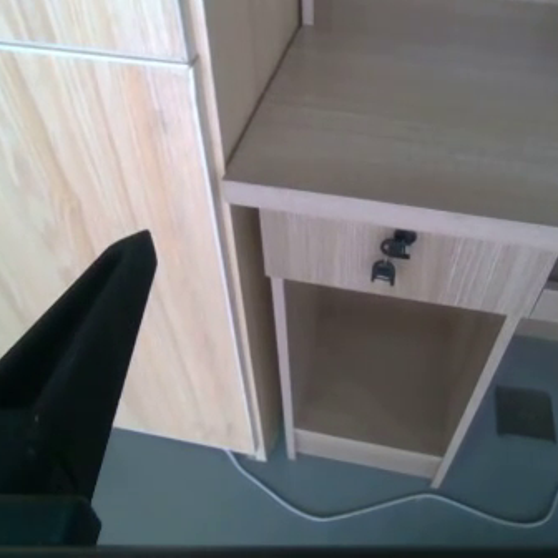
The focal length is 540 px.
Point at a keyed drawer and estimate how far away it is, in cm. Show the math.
Pixel: (459, 273)
Edges: (263, 242), (542, 285)
Size in the image = √((542 − 263)² + (285 − 242)²) = 282 px
Real size ≈ 28.0 cm
Depth = focal length × real size ÷ size in the image = 540 × 28.0 ÷ 282 = 53.6 cm
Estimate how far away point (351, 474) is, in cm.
97.3
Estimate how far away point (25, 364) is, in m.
0.089
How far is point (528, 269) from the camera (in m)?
0.516
